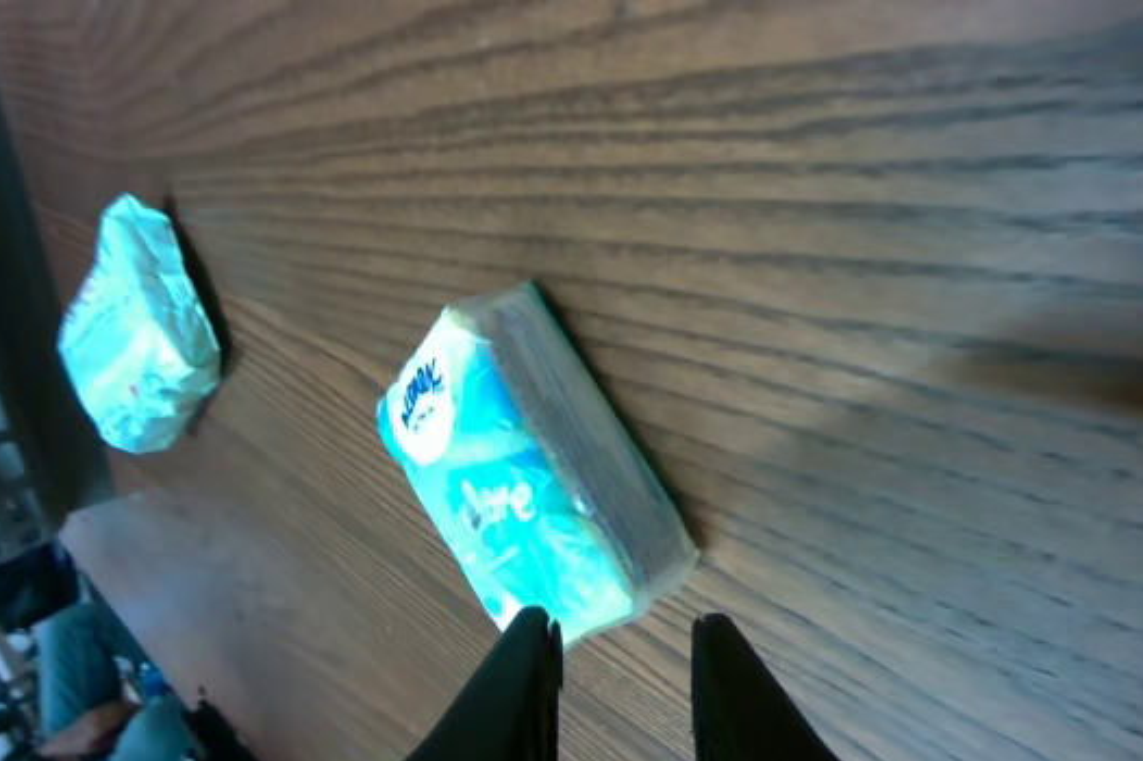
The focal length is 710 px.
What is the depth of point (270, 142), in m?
0.225
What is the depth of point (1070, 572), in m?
0.108
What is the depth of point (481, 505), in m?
0.150
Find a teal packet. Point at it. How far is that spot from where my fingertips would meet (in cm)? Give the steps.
Where the fingertips would meet: pixel (641, 647), depth ≈ 9.5 cm
Teal packet: pixel (535, 485), depth ≈ 14.0 cm
Ahead = object depth − fingertip depth = 14.0 − 9.5 = 4.5 cm
Right of the fingertips ≈ -2.1 cm
Down from the fingertips ≈ -1.5 cm
Total distance = √(ahead² + right² + down²) = √(4.5² + (-2.1)² + (-1.5)²) = 5.2 cm
